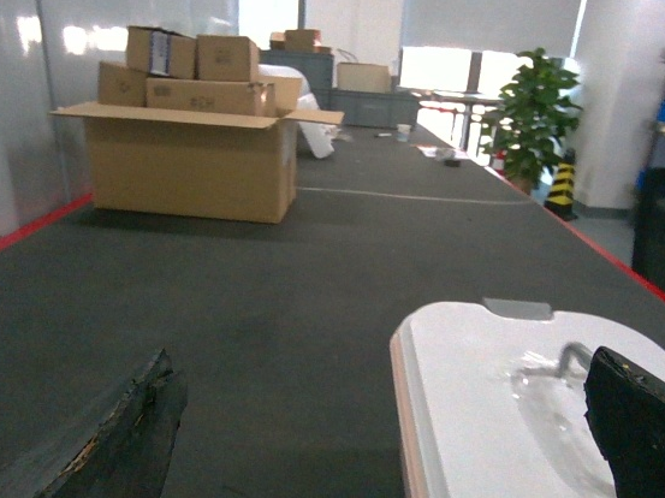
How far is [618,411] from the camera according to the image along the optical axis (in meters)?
0.089

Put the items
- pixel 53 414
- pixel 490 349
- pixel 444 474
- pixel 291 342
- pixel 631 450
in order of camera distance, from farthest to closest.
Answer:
1. pixel 291 342
2. pixel 53 414
3. pixel 490 349
4. pixel 444 474
5. pixel 631 450

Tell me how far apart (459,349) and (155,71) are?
1.025 meters

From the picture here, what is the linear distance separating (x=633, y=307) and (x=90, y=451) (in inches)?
39.19

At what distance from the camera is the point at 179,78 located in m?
1.159

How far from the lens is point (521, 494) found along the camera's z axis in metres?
0.264

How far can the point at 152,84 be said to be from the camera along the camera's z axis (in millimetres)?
1116

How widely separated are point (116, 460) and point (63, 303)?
791mm

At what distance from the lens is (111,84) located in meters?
1.127

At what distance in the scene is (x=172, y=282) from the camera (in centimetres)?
85.1

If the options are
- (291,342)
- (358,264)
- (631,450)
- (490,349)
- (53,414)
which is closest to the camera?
(631,450)

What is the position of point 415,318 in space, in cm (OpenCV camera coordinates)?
(7.4, 6.2, 43.5)

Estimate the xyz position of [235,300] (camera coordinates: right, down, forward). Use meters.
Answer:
(-0.162, 0.085, 0.807)

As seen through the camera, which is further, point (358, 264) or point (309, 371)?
point (358, 264)

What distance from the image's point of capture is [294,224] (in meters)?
1.181

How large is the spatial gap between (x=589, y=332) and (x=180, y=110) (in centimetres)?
98.1

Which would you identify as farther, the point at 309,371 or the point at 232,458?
the point at 309,371

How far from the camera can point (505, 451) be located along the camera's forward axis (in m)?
0.293

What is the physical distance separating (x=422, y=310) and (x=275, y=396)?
0.759ft

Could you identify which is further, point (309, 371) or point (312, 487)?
point (309, 371)

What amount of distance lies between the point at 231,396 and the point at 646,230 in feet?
4.226

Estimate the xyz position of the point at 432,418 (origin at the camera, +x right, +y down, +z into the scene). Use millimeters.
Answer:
(66, 112, 318)

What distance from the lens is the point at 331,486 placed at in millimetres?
456
